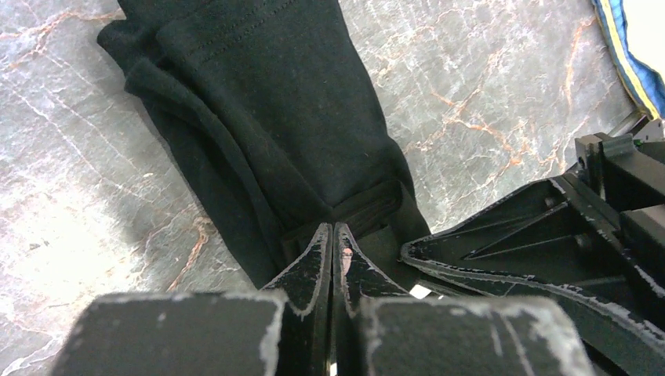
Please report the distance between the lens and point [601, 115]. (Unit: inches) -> Close to 13.4in.
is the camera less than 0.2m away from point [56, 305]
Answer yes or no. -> yes
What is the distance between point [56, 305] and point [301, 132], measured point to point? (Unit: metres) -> 0.116m
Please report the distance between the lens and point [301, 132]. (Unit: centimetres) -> Its depth is about 15.5cm.
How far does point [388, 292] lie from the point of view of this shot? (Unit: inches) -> About 3.0in from the camera.
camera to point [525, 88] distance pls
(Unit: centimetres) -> 27.1cm, roughly.
